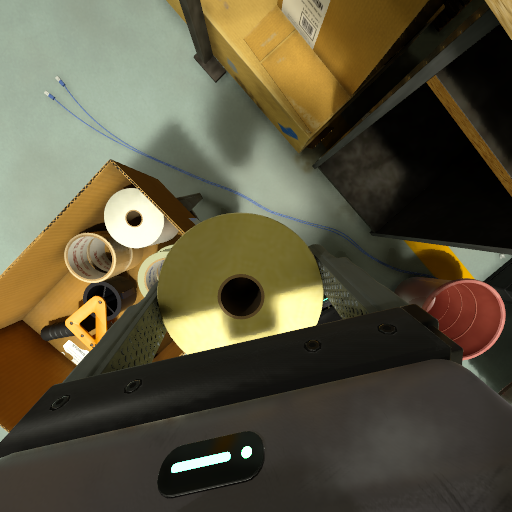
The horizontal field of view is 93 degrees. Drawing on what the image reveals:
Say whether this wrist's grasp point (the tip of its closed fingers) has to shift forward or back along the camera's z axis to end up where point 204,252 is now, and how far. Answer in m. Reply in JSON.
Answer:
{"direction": "back", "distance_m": 0.039}

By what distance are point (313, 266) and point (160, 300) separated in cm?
9.7

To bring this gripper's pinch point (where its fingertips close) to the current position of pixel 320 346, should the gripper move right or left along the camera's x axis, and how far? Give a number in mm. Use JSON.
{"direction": "right", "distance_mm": 29}

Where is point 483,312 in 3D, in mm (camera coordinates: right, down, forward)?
(788, 196, 834)

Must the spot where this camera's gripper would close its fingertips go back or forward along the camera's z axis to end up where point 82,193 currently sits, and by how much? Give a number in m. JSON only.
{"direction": "forward", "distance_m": 0.153}

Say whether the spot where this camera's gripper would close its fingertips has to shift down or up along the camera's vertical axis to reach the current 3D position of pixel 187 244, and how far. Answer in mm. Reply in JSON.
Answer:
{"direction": "up", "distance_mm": 22}

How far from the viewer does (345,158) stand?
0.880 metres

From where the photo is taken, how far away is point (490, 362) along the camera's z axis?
1070 mm

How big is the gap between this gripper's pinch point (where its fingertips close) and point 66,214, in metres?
0.318

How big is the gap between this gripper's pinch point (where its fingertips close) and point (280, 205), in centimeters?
80.3

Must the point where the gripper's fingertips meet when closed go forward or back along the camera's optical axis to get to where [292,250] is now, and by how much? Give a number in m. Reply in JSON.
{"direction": "back", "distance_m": 0.038}

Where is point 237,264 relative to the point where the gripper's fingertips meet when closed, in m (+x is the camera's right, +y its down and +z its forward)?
(0.000, -0.010, -0.037)

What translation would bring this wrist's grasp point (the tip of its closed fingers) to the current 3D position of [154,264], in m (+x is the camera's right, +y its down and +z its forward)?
(-0.172, 0.000, 0.251)

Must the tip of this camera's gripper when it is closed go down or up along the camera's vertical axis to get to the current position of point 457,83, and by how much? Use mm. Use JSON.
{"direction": "up", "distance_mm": 247}

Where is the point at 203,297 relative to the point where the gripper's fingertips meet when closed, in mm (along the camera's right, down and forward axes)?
(-21, 10, -35)

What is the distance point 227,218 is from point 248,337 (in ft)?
0.251

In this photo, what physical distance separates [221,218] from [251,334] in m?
0.076

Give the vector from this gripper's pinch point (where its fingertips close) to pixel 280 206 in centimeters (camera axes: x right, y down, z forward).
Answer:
(10.8, -21.1, 76.6)

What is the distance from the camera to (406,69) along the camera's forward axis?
34.81 inches

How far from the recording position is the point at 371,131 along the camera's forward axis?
868mm
